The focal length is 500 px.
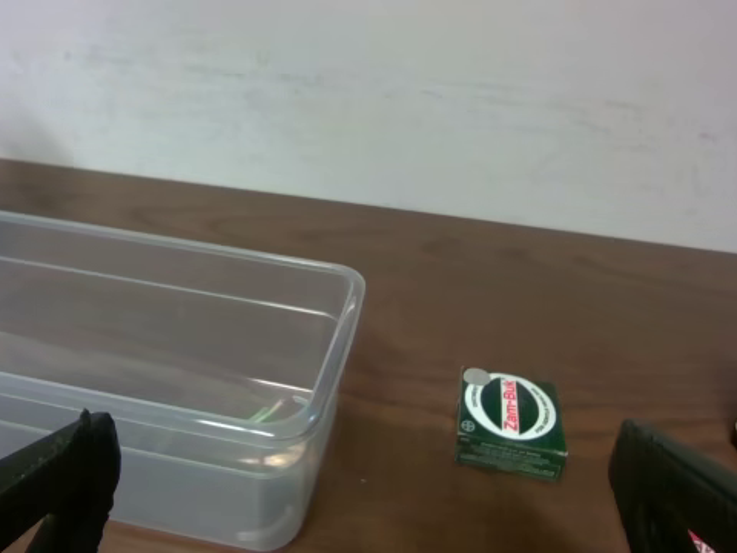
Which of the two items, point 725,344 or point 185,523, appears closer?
point 185,523

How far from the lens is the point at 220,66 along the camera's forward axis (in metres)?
0.555

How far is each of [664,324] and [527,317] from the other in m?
0.127

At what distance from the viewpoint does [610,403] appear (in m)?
0.357

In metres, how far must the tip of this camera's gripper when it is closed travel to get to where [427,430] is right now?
0.239

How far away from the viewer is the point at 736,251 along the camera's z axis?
583mm

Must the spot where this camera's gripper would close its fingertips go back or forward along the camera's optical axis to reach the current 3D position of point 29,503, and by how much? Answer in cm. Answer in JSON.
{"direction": "back", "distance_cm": 2.5}

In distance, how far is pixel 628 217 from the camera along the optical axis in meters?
0.580

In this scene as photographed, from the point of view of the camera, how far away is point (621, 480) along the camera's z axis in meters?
0.093

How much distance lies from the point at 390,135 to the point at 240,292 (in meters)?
0.319

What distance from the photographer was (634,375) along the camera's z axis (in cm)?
38.5

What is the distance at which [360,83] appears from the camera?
1.786ft

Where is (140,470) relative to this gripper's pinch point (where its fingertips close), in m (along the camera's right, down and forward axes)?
(-0.109, 0.059, 0.143)

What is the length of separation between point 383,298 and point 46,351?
0.263 meters

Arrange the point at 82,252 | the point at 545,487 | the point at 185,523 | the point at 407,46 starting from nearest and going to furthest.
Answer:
1. the point at 185,523
2. the point at 545,487
3. the point at 82,252
4. the point at 407,46

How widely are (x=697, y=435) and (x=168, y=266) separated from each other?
1.216ft

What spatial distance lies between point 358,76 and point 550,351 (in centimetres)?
34.8

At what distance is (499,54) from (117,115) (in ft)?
1.482

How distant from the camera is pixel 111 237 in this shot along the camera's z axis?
0.316 metres

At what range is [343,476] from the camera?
286mm

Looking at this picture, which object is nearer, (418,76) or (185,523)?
(185,523)

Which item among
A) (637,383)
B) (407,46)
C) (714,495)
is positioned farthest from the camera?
(407,46)

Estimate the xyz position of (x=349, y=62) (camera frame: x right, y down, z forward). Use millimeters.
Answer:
(-21, -231, 535)

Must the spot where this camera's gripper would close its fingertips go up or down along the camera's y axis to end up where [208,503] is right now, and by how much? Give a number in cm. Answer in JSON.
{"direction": "down", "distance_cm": 7.8}

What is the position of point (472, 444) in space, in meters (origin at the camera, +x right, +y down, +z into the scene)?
(0.061, 0.099, 0.293)

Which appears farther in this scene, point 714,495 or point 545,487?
point 545,487

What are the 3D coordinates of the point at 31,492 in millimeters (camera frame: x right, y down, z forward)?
(-48, 31, 70)
